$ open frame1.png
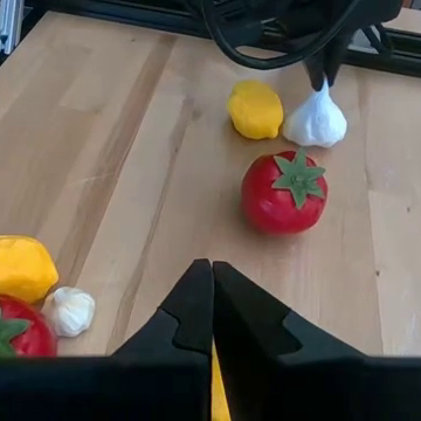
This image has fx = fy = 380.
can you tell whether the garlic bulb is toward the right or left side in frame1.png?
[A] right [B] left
A
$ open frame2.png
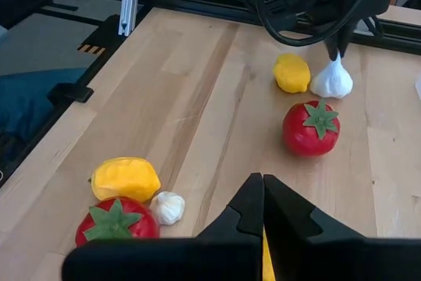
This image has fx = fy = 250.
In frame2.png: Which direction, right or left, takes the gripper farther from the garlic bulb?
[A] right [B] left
B
